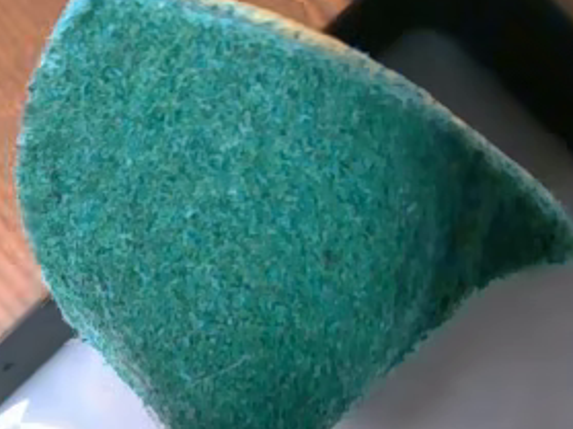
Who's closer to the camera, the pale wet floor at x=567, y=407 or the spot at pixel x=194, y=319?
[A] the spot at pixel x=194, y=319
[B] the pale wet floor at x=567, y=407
A
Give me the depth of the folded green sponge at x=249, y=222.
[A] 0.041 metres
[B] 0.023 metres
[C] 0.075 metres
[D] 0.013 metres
C
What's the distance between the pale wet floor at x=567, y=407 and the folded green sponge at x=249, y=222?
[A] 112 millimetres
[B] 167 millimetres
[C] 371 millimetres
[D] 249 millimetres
B
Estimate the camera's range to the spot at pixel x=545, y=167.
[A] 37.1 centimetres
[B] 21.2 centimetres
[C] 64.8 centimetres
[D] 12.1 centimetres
B
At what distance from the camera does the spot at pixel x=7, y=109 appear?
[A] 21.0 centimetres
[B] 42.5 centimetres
A
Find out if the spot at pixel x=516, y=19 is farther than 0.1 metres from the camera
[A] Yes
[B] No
A
